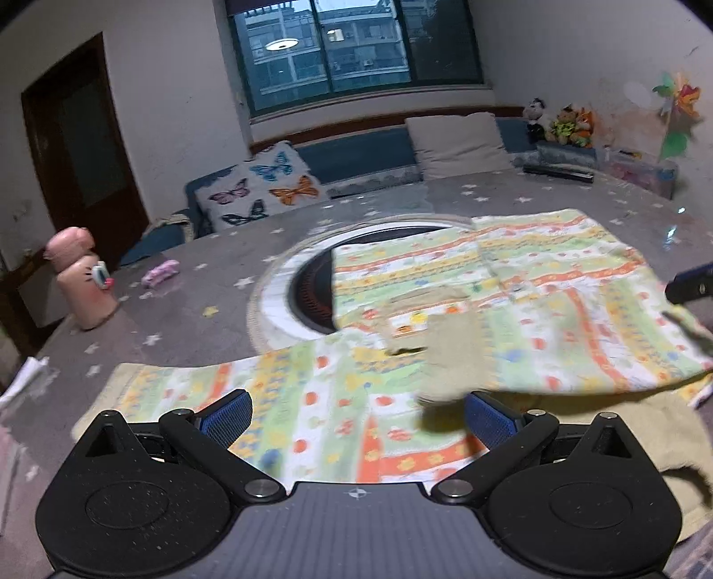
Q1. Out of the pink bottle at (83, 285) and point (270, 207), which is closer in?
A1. The pink bottle at (83, 285).

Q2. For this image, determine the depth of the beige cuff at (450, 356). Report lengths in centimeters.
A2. 19 centimeters.

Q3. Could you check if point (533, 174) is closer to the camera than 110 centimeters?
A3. Yep.

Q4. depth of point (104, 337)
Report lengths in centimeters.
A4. 35 centimeters.

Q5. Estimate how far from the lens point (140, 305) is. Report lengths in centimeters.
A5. 40 centimeters.

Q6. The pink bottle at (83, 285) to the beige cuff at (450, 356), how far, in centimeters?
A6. 48 centimeters.

